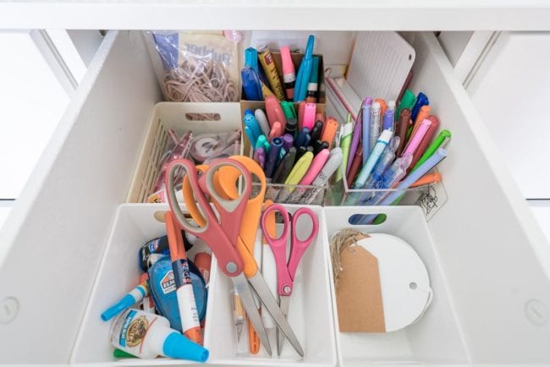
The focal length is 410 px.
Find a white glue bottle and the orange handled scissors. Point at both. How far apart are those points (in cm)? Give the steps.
White glue bottle: pixel (152, 337), depth ≈ 38.8 cm
Orange handled scissors: pixel (228, 232), depth ≈ 37.9 cm
Difference in the image plane ≈ 12.3 cm
Depth difference = 38.8 - 37.9 = 0.9 cm
Straight-line distance = √(difference in the image plane² + depth difference²) = √(12.3² + 0.9²) = 12.3 cm
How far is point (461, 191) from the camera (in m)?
0.40
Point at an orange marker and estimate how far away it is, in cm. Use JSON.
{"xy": [183, 282], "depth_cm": 41.6}
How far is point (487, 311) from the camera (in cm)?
36.4
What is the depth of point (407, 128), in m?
0.45
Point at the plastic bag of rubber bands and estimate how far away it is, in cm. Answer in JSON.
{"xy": [196, 64], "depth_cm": 54.3}
